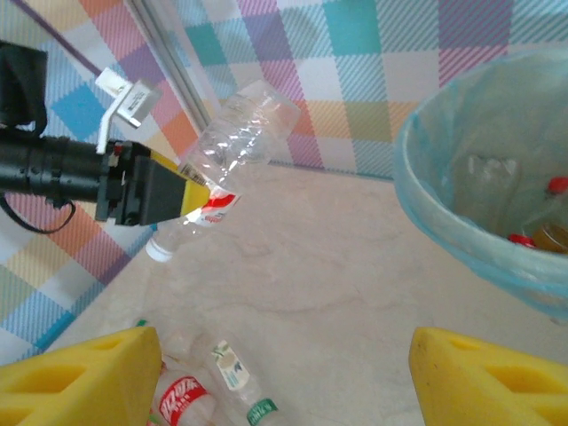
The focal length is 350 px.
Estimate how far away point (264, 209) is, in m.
0.776
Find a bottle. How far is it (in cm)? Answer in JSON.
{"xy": [257, 117], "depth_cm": 32.6}
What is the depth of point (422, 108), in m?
0.336
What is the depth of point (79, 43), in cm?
68.1
